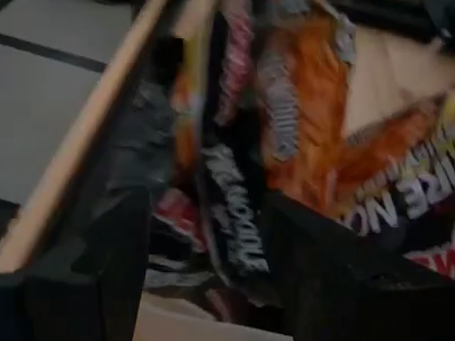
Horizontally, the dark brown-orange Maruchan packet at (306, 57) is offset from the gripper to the right.
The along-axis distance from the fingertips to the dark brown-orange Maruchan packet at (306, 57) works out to 0.057 meters.
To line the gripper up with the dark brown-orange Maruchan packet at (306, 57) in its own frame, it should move 0.043 meters right and 0.038 meters up.
